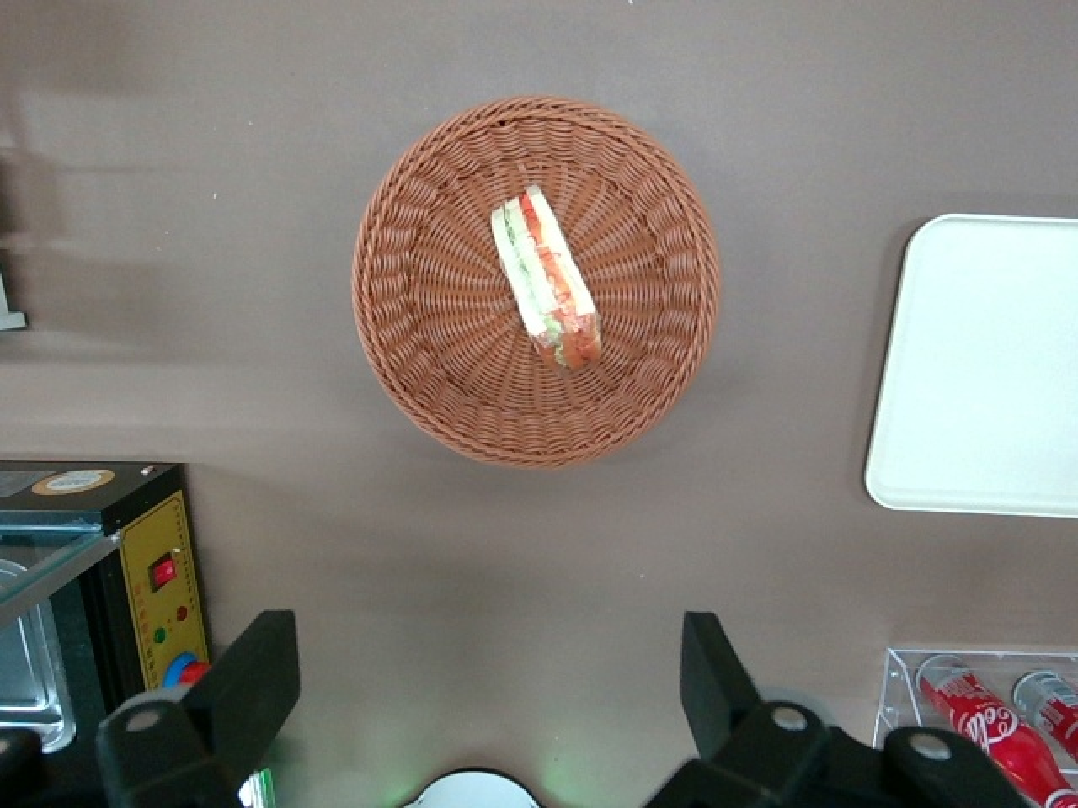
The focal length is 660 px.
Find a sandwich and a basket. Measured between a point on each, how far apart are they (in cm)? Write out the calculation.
Sandwich: pixel (544, 278), depth: about 47.0 cm
Basket: pixel (423, 361), depth: about 57.4 cm
Difference in the image plane: about 11.8 cm
Depth difference = 57.4 - 47.0 = 10.4 cm
Distance = sqrt(difference in the image plane^2 + depth difference^2) = sqrt(11.8^2 + 10.4^2) = 15.7 cm
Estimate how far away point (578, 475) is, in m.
0.618
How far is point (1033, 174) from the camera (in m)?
0.535
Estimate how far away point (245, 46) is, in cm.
52.9
